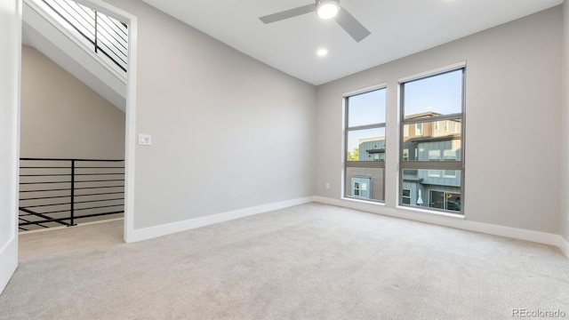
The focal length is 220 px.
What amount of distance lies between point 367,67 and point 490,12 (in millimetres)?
1757

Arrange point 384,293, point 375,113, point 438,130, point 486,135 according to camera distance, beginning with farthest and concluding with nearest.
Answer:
point 375,113 → point 438,130 → point 486,135 → point 384,293

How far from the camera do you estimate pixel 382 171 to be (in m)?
4.12

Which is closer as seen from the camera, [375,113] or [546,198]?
[546,198]

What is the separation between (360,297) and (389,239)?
1.36 m

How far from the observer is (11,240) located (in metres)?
1.68

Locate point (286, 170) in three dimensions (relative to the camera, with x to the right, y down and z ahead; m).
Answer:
(0.04, 0.21, 4.43)

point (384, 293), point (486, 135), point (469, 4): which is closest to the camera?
point (384, 293)

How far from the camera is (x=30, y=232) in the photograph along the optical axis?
266 centimetres

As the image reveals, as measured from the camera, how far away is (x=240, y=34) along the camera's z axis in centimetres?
311

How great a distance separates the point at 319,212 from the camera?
12.9ft

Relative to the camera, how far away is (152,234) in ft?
8.57

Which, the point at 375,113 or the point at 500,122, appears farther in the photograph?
the point at 375,113

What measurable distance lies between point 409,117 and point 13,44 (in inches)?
186

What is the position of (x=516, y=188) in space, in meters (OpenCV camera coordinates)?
(2.88, 0.36, 2.72)

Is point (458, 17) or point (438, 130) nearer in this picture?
point (458, 17)

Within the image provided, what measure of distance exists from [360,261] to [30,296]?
2451 millimetres

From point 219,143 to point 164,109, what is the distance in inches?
33.9

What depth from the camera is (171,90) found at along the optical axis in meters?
2.80

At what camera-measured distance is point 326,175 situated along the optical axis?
4879 mm

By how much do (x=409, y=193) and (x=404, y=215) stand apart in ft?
1.34

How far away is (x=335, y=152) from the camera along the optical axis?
4738 mm

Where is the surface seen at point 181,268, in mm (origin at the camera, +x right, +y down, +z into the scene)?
(-880, 926, 1883)
